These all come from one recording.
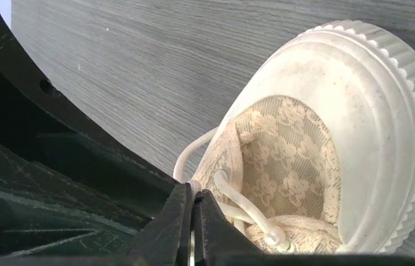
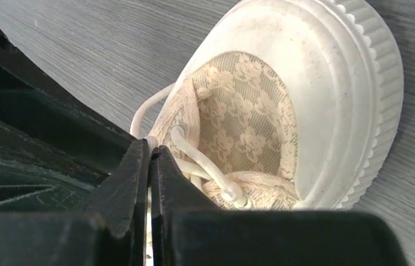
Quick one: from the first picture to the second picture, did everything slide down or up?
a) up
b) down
a
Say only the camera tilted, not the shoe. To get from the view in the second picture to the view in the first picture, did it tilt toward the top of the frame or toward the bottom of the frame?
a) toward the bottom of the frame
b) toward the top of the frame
b
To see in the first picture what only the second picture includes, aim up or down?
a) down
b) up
a
